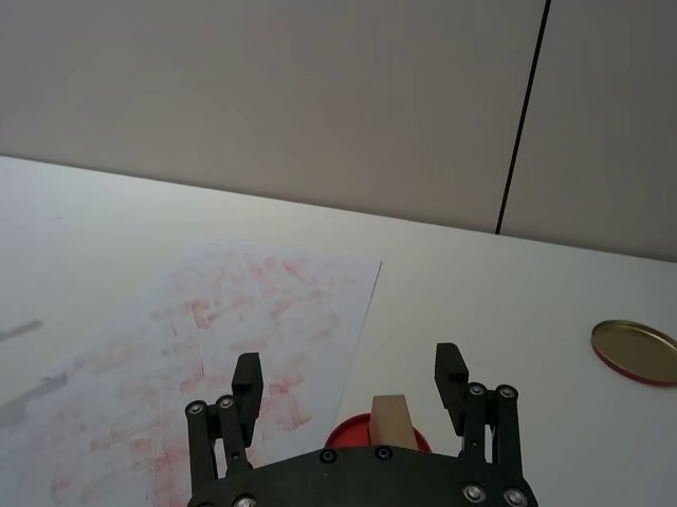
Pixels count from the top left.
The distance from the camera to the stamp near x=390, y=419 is 22 cm.
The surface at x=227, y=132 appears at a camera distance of 53 cm.
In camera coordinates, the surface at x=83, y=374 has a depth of 30 cm.
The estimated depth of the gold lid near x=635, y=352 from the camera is 32 cm.
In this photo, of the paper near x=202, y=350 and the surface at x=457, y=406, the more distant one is the paper near x=202, y=350.
